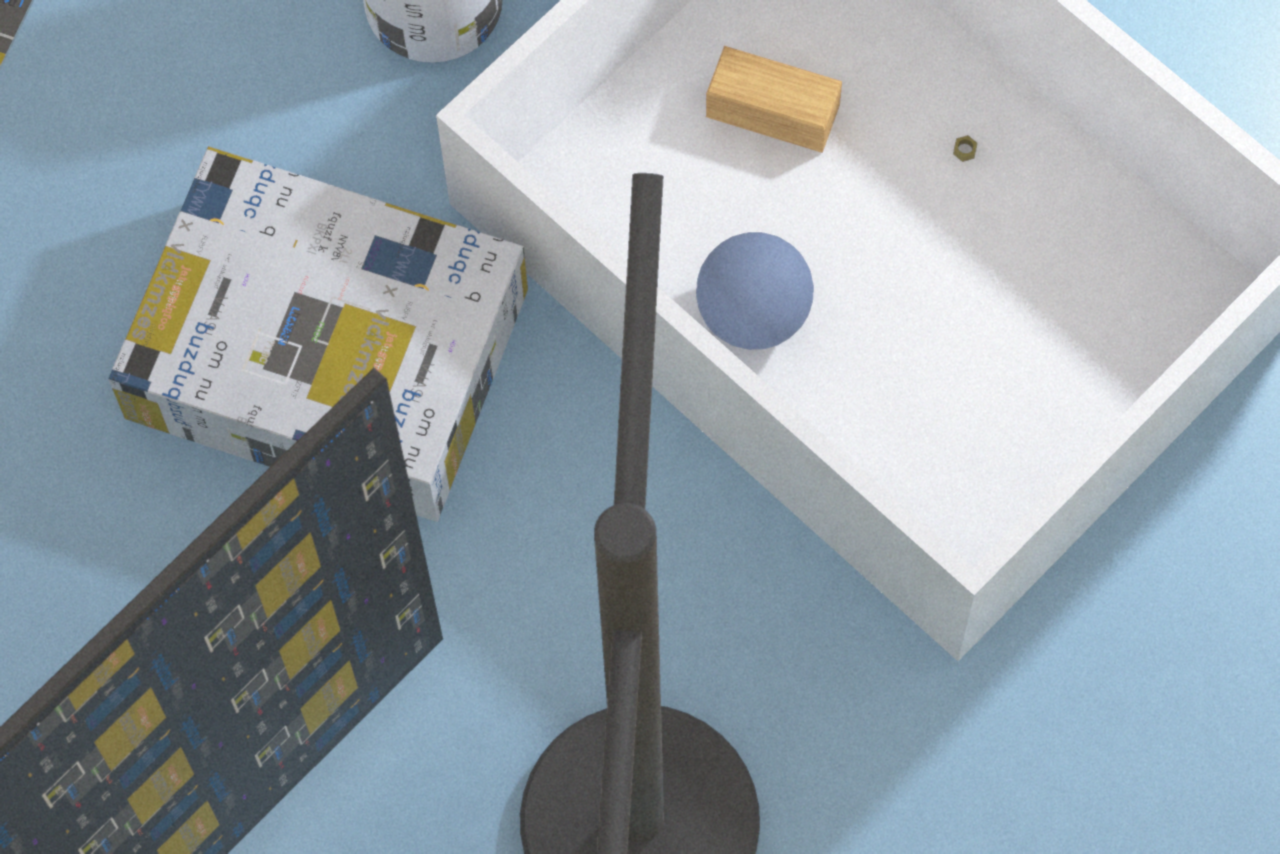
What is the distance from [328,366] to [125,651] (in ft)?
1.594

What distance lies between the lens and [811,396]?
204.2 cm

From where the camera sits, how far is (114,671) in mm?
1526

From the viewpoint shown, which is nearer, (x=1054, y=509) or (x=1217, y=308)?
(x=1054, y=509)

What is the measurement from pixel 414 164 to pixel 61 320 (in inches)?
8.81

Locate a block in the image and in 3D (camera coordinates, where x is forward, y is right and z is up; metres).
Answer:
(773, 99), at (2.069, 0.077, 0.189)

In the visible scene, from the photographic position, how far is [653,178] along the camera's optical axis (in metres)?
1.536

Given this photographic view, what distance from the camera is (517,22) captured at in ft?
6.990

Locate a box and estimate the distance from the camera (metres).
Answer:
(315, 318), 1.996 metres

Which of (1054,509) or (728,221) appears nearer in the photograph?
(1054,509)

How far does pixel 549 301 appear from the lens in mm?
2067

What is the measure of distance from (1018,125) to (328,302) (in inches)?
16.59

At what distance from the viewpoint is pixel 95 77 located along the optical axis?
2121 millimetres

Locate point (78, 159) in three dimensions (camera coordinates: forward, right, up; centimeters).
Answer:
(210.3, -32.9, 15.7)

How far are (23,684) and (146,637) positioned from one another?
484 mm

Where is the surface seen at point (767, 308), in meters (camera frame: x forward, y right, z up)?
(1.998, 0.071, 0.066)

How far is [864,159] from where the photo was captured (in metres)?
2.093

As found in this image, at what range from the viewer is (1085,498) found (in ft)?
6.351
